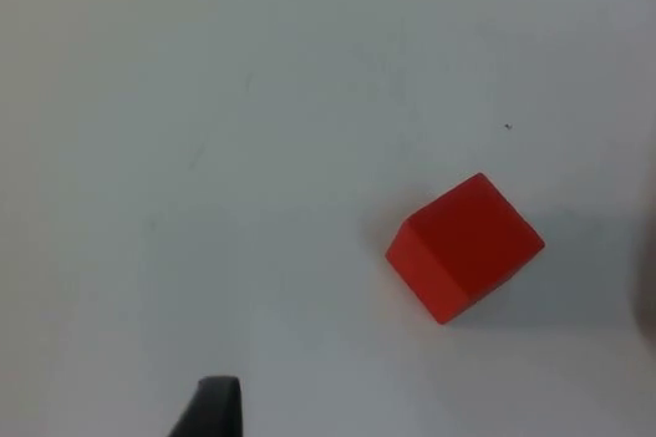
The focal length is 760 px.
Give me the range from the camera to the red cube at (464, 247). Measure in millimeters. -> Its depth is about 363 millimeters.
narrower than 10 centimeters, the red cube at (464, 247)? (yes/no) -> Yes
